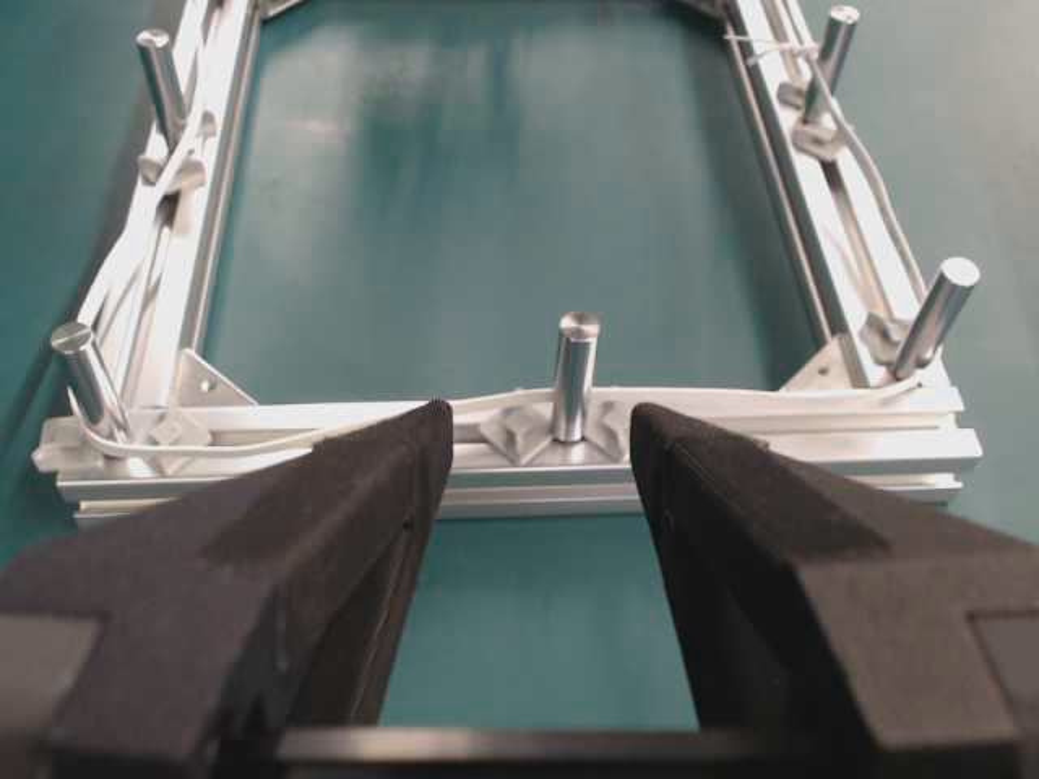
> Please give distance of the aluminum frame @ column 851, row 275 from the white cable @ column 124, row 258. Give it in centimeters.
28.2 cm
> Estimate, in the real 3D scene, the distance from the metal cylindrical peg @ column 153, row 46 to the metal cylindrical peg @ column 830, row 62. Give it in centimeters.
27.2 cm
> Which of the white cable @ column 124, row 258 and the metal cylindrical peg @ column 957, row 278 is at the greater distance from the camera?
The white cable
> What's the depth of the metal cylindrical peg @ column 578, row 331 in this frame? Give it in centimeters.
30.5 cm
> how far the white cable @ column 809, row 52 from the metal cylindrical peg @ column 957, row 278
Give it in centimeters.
21.7 cm
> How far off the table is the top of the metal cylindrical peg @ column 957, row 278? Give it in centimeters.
8.6 cm
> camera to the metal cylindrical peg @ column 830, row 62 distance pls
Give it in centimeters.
43.1 cm
